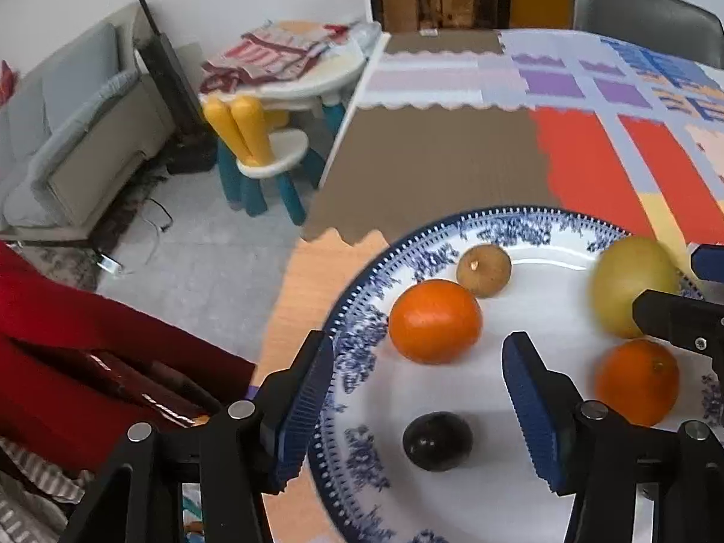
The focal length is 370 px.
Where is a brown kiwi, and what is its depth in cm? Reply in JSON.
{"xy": [483, 272], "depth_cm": 17.4}
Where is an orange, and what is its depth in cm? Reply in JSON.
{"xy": [437, 318], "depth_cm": 14.3}
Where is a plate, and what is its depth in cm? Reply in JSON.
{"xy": [467, 540], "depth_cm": 11.0}
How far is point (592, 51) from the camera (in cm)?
44.3
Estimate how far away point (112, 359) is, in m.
0.204
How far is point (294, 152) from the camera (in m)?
1.118
